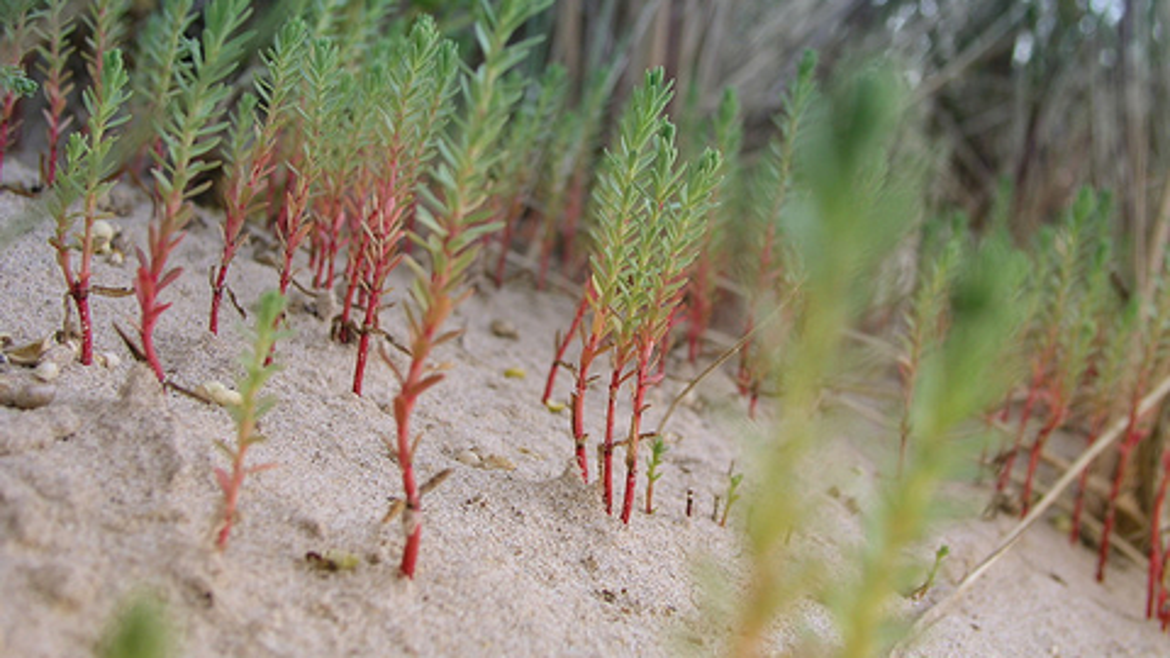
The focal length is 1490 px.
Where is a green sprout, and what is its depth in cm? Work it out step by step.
Location: (249, 410)
Opposite edges: (220, 549), (274, 291)
Apparent span = √((274 - 220)² + (549 - 291)²) = 264 px
Physical span ≈ 9.8 cm
Depth = focal length · physical span / apparent span = 1490 · 9.8 / 264 = 55.3 cm
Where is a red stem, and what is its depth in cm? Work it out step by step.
Location: (637, 427)
Opposite edges: (625, 522), (647, 342)
Apparent span = √((647 - 625)² + (522 - 342)²) = 181 px
Physical span ≈ 8.1 cm
Depth = focal length · physical span / apparent span = 1490 · 8.1 / 181 = 66.7 cm
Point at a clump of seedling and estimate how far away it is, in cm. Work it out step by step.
Location: (639, 264)
Opposite edges: (605, 503), (659, 69)
Apparent span = √((659 - 605)² + (503 - 69)²) = 437 px
Physical span ≈ 19.3 cm
Depth = focal length · physical span / apparent span = 1490 · 19.3 / 437 = 65.8 cm
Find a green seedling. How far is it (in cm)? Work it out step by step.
Location: (615, 240)
Opposite edges: (581, 474), (649, 74)
Apparent span = √((649 - 581)² + (474 - 74)²) = 406 px
Physical span ≈ 17.8 cm
Depth = focal length · physical span / apparent span = 1490 · 17.8 / 406 = 65.3 cm
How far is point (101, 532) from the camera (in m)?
0.554
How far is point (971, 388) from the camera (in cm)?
47.9
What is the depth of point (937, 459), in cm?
49.7
